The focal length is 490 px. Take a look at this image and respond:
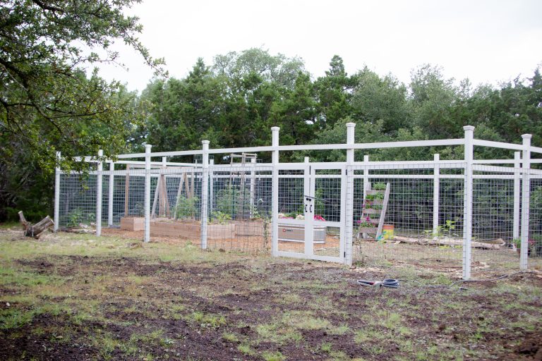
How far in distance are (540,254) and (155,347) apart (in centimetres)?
911

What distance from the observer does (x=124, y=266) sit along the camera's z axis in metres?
8.92

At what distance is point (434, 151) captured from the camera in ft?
57.4

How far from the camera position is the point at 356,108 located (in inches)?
924

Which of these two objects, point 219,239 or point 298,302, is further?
point 219,239

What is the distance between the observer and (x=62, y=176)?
15258 mm

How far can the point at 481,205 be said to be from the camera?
1210cm

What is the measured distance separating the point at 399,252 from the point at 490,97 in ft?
38.9

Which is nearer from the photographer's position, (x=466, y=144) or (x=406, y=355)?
(x=406, y=355)

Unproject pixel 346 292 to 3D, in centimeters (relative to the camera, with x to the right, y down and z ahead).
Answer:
(109, 161, 699)

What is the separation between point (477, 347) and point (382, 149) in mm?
13980

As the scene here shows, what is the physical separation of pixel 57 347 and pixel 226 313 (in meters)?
2.00

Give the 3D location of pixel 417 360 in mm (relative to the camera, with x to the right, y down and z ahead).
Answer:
(1299, 1599, 4328)

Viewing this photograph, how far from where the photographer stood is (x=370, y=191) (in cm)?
1389

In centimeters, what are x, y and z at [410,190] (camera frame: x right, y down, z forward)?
(475, 35, 1664)

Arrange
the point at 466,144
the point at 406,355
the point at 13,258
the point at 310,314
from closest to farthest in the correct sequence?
the point at 406,355 → the point at 310,314 → the point at 466,144 → the point at 13,258

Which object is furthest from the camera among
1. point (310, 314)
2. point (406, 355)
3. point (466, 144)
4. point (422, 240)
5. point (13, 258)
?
point (422, 240)

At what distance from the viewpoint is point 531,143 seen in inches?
680

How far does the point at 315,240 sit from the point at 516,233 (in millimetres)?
4705

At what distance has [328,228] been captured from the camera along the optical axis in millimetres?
16203

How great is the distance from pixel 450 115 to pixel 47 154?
18.1 m

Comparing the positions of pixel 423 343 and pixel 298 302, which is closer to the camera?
pixel 423 343

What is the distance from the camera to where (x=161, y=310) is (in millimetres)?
5867
